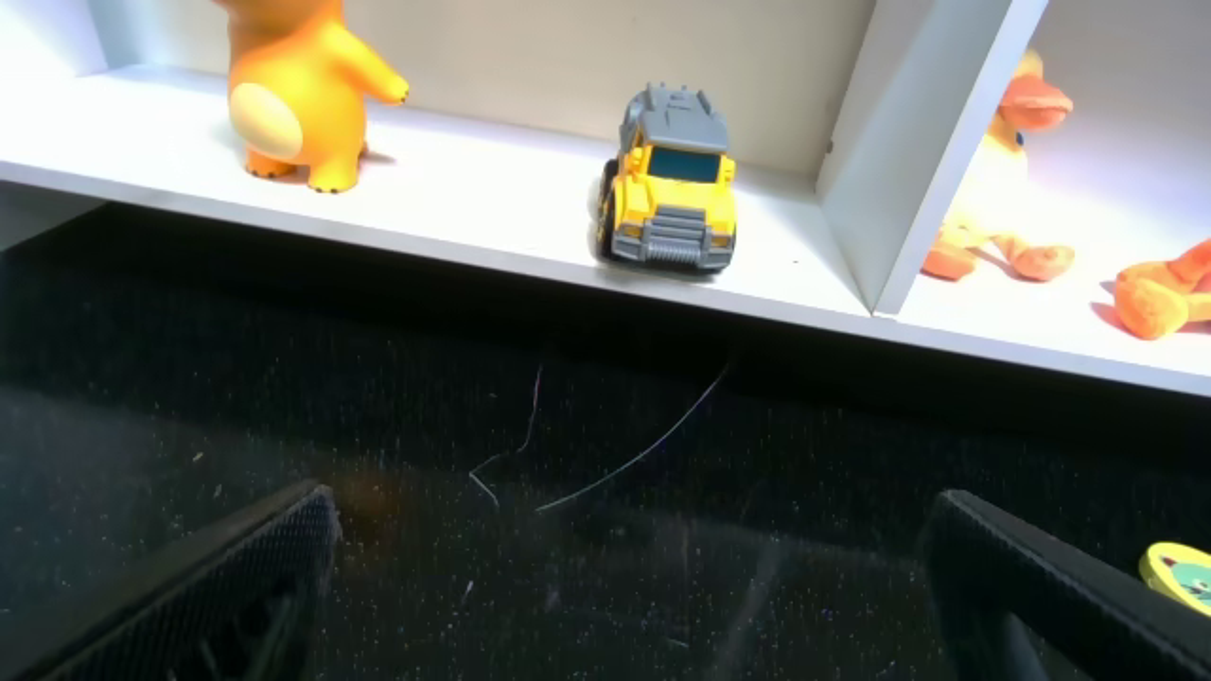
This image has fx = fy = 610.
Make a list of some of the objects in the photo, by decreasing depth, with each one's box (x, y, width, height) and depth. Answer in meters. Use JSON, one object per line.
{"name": "white shelf", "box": [899, 0, 312, 395], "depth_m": 0.404}
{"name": "white shelf", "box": [0, 66, 869, 265], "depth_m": 0.349}
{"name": "plush duck toy", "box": [923, 49, 152, 233], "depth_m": 0.336}
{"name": "orange toy figure", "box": [1114, 238, 97, 102], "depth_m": 0.309}
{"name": "orange toy figure", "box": [216, 0, 193, 193], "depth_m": 0.294}
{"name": "yellow toy truck", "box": [596, 85, 140, 187], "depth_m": 0.272}

